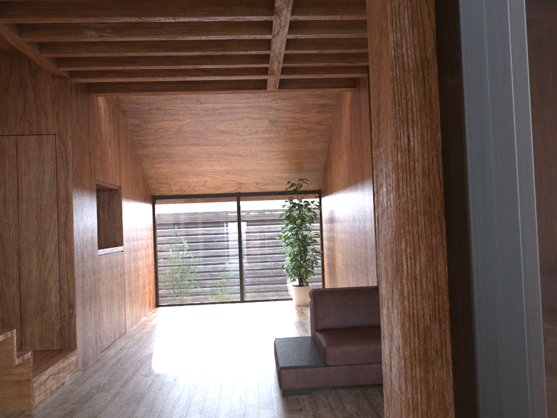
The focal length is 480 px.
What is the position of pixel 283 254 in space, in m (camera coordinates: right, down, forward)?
(-0.05, 0.62, 6.89)

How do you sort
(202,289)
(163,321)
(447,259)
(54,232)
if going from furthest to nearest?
1. (202,289)
2. (163,321)
3. (54,232)
4. (447,259)

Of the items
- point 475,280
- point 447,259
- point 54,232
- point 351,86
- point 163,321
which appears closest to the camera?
point 475,280

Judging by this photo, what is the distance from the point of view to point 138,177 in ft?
19.6

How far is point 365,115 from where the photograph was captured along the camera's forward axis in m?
4.08

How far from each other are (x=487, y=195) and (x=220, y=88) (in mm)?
4053

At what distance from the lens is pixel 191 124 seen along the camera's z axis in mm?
5634

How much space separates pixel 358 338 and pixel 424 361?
8.78 feet

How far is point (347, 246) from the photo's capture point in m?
5.11

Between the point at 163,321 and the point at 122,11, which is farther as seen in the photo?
the point at 163,321

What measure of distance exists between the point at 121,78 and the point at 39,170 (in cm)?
96

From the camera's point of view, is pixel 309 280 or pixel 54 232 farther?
pixel 309 280

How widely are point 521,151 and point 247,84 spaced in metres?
4.08

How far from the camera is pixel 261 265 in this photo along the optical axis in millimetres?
6867

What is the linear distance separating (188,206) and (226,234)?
659mm

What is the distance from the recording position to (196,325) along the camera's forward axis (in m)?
5.35

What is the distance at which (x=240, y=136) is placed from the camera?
19.3 feet

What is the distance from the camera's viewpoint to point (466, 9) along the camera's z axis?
501 mm

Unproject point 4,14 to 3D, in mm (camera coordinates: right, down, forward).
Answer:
(-1589, -1109, 2720)

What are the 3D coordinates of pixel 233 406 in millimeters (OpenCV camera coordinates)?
(-315, 1162, 2875)

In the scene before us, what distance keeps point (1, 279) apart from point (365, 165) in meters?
3.05

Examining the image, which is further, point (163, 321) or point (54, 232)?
point (163, 321)

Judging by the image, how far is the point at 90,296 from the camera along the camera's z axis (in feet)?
13.4
